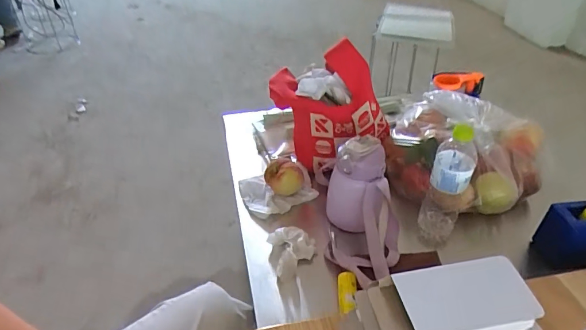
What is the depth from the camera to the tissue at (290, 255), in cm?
72.4
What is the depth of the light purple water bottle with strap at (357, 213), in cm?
70.1
